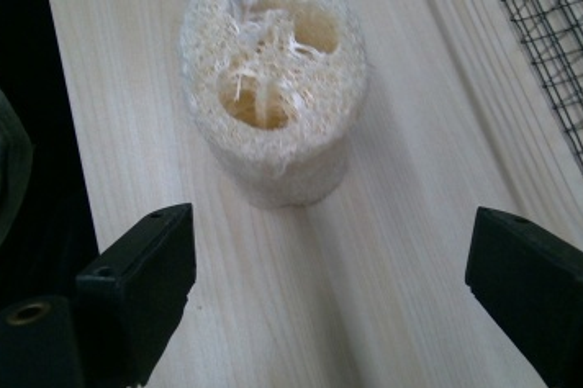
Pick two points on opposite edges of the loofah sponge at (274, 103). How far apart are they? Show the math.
True span ≈ 5.2 cm
Edge pixels: (189, 103), (361, 103)
Span in pixels = 361 − 189 = 172 px
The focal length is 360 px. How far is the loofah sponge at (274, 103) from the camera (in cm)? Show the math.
Depth = focal length × true span / span in pixels = 360 × 5.2 / 172 = 10.9 cm
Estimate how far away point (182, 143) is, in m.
0.189
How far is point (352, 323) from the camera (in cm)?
16.9
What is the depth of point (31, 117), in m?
0.297
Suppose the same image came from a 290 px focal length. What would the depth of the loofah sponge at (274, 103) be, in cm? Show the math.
Depth = focal length × true span / span in pixels = 290 × 5.2 / 172 = 8.8 cm
